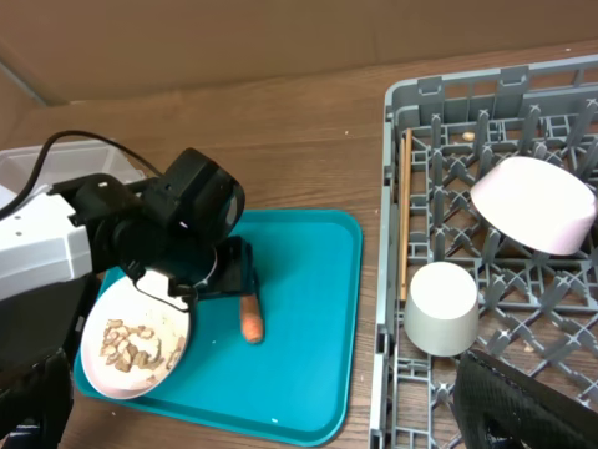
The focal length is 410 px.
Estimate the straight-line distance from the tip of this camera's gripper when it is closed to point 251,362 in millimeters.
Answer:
459

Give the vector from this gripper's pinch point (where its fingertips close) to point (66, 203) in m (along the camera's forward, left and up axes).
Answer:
(0.214, 0.178, 0.051)

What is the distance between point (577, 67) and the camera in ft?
1.62

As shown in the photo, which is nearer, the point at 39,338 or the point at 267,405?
the point at 267,405

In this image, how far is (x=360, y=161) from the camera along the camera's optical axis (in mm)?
632

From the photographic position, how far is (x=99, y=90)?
2.971ft

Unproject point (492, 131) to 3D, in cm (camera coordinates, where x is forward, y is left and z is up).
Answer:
(57.8, -26.4, 12.8)

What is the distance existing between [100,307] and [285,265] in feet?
0.99

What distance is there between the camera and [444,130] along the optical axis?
0.59m

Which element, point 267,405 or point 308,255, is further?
point 308,255

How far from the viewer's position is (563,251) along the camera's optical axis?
1.377 feet

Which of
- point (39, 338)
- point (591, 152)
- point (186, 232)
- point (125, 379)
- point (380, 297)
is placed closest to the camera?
point (186, 232)

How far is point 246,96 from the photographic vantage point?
77.3cm

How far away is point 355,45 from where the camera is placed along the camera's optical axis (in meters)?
0.69

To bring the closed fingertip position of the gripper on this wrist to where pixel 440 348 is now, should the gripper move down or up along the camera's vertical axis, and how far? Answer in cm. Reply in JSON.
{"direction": "down", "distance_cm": 8.8}

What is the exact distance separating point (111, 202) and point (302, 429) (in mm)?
339

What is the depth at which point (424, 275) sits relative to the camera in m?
0.40

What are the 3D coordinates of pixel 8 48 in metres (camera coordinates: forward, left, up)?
(0.835, 0.649, 0.394)

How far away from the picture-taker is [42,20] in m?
0.75

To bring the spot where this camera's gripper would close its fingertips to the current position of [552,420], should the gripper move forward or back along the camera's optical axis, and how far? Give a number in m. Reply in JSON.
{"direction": "back", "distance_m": 0.026}

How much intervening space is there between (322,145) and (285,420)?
0.41 meters

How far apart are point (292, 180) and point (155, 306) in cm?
28.8

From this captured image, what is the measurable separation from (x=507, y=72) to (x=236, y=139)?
42.8 cm

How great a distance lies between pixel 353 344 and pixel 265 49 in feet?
1.73

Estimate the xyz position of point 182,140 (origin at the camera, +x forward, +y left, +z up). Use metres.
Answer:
(0.767, 0.227, 0.164)

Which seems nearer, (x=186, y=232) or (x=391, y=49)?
(x=186, y=232)

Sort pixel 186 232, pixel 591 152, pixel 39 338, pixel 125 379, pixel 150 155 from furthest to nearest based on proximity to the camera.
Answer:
pixel 150 155 → pixel 39 338 → pixel 125 379 → pixel 591 152 → pixel 186 232
